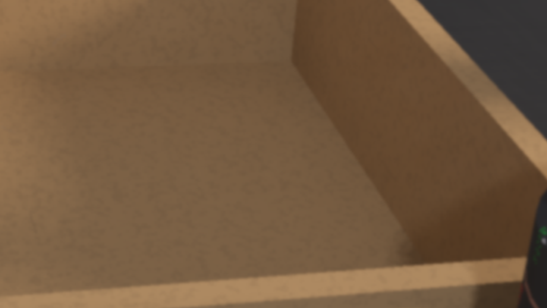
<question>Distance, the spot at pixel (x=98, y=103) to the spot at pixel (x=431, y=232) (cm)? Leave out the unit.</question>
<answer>16.6</answer>
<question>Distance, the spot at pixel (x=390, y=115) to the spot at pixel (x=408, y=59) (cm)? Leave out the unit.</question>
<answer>2.8</answer>
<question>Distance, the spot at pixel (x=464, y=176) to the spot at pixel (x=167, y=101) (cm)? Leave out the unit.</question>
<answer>17.1</answer>
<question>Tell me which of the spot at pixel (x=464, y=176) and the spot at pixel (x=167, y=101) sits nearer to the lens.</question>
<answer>spot at pixel (x=464, y=176)</answer>
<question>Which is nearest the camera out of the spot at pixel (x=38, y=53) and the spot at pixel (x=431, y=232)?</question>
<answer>spot at pixel (x=431, y=232)</answer>
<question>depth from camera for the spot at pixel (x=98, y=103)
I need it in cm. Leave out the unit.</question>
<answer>59.0</answer>
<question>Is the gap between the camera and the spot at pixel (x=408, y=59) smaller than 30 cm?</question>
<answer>No.</answer>
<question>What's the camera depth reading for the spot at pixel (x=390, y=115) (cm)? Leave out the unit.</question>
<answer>52.6</answer>
